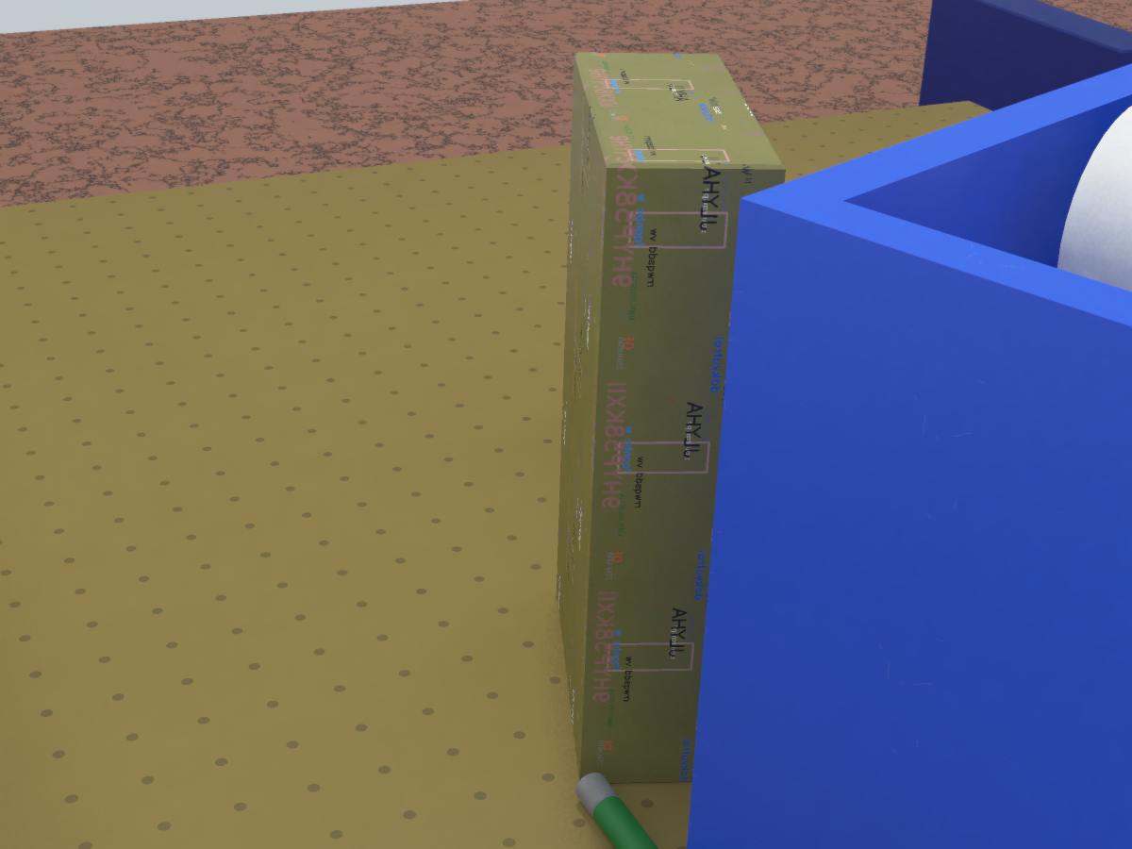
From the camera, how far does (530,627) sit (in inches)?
19.18

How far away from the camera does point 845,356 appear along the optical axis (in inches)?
12.12

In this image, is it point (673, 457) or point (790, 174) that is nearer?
point (673, 457)

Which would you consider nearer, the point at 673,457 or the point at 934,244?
the point at 934,244

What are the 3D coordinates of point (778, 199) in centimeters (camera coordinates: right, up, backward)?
(4.0, 4.3, -31.4)

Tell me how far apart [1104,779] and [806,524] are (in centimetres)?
7.3

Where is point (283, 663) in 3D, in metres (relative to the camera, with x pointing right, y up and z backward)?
(-0.080, -0.067, -0.468)

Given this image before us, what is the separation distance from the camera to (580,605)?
0.419m

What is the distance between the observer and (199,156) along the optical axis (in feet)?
11.962

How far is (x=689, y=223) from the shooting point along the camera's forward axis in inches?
14.02

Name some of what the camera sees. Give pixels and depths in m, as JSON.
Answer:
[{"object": "box", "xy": [646, 393], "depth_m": 0.374}]

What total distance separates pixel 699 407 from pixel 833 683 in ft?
0.241

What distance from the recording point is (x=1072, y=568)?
0.287 meters

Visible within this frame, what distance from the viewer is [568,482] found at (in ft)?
1.499

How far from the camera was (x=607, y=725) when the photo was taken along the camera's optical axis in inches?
16.38

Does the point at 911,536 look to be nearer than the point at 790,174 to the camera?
Yes

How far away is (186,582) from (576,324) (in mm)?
159

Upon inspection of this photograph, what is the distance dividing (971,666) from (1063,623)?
0.078 ft
